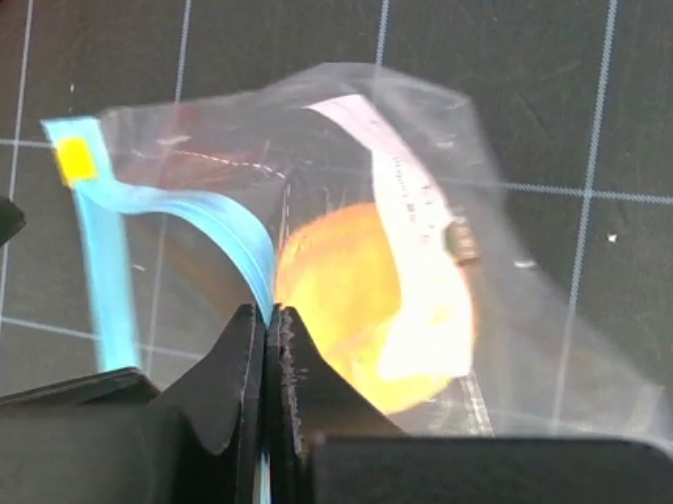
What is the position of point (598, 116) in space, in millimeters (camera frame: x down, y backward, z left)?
(-62, -293, -120)

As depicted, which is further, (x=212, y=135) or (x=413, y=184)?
(x=212, y=135)

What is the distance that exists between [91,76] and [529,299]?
0.874ft

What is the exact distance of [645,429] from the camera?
293 millimetres

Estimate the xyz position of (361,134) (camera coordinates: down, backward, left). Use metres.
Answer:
(-0.060, -0.314, -0.012)

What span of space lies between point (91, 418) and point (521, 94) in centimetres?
29.6

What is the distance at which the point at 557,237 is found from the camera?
29.8 cm

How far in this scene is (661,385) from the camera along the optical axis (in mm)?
291

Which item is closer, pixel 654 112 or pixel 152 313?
pixel 654 112

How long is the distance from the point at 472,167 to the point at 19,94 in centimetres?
26.6

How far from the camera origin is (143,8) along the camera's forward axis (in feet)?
1.098

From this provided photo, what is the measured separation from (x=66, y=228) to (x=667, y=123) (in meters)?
0.315

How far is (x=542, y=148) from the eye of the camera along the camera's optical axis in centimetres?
29.8

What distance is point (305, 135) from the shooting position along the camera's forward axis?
320 millimetres

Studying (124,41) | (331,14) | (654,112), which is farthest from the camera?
(124,41)

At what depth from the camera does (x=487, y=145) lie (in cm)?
30.3

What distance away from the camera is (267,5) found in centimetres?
32.1

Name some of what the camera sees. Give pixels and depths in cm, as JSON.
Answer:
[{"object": "label", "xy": [394, 160], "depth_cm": 31.1}, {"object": "zip-top bag", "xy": [527, 302], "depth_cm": 30.1}]
